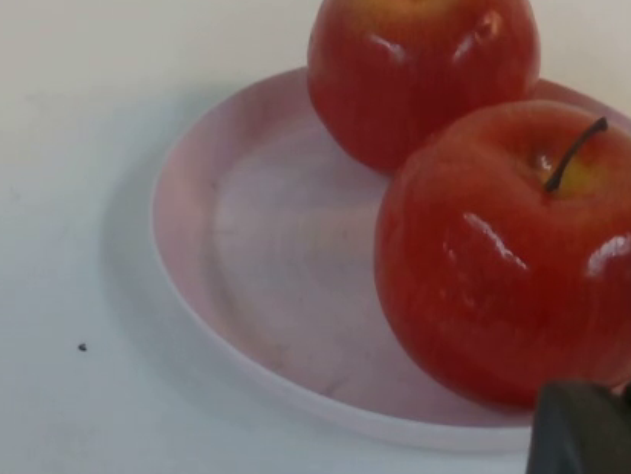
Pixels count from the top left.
Out of the point at (414, 416) and the point at (547, 430), which one is the farther away?
Comparing the point at (547, 430) and the point at (414, 416), the more distant object is the point at (414, 416).
Out of the point at (104, 60) and the point at (485, 401), which one is the farther away?
Comparing the point at (485, 401) and the point at (104, 60), the more distant object is the point at (104, 60).
Out of the point at (413, 301) and the point at (304, 279), which one is the farther away?
Comparing the point at (304, 279) and the point at (413, 301), the more distant object is the point at (304, 279).
Estimate how far from the lens the point at (468, 22) is. Measure in m.
Looking through the camera, the point at (468, 22) is about 0.293 m away.
Straight-line distance, the point at (468, 22) to the point at (547, 430)? Measure in m.
The segment joining the point at (468, 22) and the point at (547, 430) has a length of 0.204 m.
